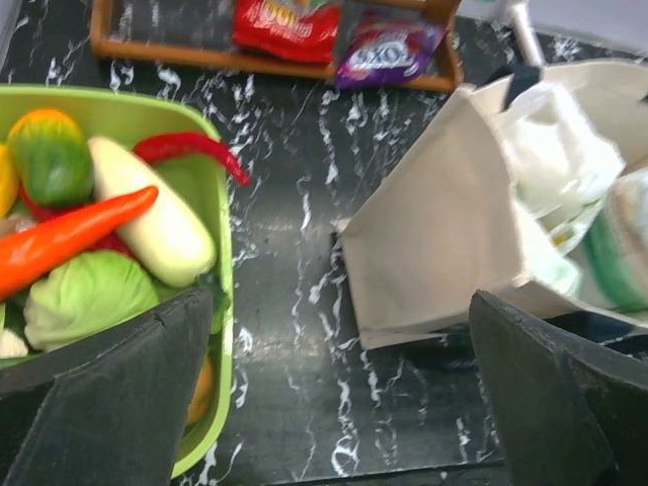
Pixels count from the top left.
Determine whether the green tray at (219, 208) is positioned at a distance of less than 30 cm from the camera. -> no
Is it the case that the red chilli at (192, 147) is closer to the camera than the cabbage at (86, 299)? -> no
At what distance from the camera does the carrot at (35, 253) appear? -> 34.7 cm
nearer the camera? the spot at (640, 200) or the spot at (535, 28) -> the spot at (640, 200)
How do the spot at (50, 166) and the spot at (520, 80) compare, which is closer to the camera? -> the spot at (520, 80)
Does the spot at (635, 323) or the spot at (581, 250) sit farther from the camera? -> the spot at (581, 250)
